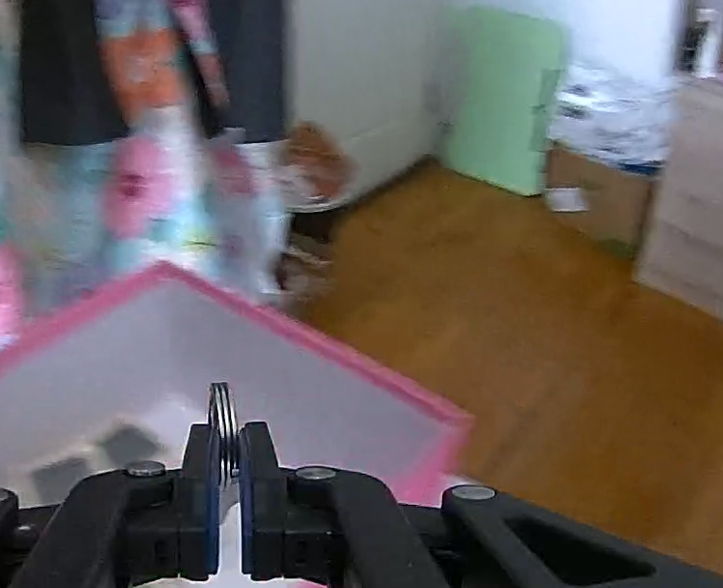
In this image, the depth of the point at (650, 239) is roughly 1.972m.
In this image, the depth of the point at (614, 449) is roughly 1.479m.
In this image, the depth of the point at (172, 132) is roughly 1.122m.
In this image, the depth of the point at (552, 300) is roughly 1.947m.
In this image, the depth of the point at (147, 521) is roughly 0.090m.
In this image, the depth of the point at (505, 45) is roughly 2.307m.
